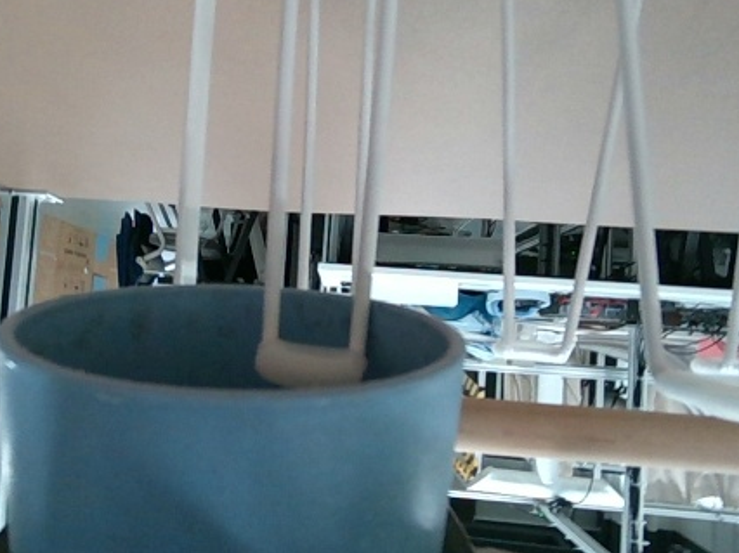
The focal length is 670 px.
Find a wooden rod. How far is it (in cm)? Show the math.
Position in the image: (642, 441)
Edge pixels: (645, 466), (649, 414)
Size in the image = sqrt((649 - 645)**2 + (466 - 414)**2) = 52 px
True size ~ 1.3 cm
Depth = focal length * true size / size in the image = 670 * 1.3 / 52 = 16.8 cm
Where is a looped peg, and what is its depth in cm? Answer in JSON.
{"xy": [313, 356], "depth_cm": 12.9}
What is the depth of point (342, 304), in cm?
13.4
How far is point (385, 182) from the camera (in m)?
0.675
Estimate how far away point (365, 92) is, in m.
0.386
